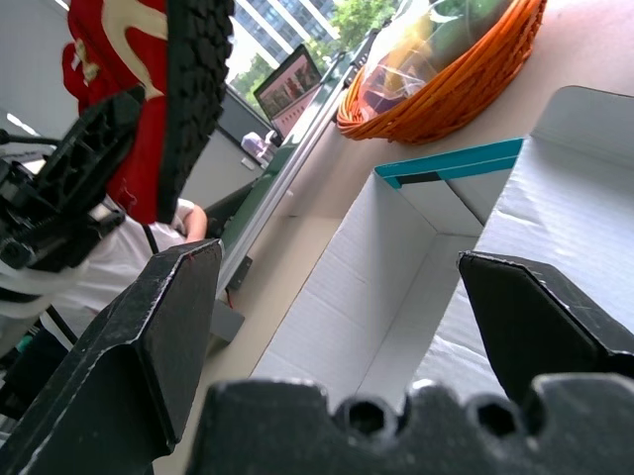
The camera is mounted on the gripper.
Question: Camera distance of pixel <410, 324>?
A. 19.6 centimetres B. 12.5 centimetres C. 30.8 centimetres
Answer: C

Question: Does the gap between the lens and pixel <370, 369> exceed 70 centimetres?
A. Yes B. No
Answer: B

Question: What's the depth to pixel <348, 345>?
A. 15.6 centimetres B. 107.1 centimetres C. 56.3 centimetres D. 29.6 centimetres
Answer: D

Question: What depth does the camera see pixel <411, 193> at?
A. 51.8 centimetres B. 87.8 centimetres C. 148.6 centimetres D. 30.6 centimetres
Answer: D

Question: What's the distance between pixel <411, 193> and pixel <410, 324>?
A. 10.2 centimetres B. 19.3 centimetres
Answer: A

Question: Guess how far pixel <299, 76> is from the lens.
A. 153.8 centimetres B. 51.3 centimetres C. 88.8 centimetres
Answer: C

